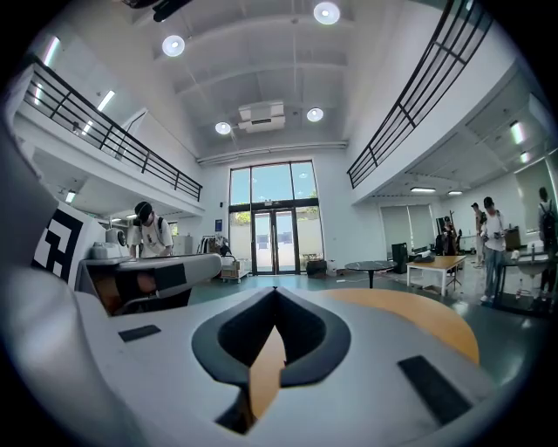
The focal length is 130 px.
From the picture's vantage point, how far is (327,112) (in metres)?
3.666

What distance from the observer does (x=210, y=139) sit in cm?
452.3

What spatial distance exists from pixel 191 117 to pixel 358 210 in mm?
6724

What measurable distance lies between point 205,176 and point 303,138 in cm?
422.1

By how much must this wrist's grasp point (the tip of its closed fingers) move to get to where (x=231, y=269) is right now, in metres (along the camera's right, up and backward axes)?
(-1.257, -1.232, -3.425)

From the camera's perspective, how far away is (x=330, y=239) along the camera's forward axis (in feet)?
13.322

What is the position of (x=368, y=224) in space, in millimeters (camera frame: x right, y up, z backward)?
(3153, -24, -3962)

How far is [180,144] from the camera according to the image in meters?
3.743

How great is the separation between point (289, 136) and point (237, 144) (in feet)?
6.761

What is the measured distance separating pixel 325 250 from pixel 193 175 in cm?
554.2

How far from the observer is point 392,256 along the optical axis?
3.529 meters

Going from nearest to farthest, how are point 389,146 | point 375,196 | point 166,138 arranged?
1. point 389,146
2. point 166,138
3. point 375,196

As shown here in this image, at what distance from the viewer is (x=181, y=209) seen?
377.3 centimetres

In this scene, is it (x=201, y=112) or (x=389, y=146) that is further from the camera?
(x=201, y=112)

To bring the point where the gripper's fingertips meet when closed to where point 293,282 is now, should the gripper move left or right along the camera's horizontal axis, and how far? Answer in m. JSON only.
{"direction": "right", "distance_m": 0.483}

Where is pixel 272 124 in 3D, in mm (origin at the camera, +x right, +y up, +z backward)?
(-114, 3221, -3664)

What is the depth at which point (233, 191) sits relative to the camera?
4.903 metres

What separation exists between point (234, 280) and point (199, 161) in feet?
15.545

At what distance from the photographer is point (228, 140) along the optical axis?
15.712ft

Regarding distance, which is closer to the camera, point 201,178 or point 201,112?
point 201,112

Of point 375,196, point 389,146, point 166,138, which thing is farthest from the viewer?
point 375,196

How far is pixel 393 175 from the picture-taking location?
203.6cm

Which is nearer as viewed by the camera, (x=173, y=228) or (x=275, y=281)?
(x=275, y=281)

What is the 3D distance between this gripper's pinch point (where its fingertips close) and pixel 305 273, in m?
4.456

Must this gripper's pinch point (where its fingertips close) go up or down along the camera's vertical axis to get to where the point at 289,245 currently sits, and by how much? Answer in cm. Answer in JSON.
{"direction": "down", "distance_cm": 67.9}

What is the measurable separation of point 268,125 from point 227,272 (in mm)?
4760

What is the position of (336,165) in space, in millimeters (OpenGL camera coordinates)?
(2253, 2169, -4381)
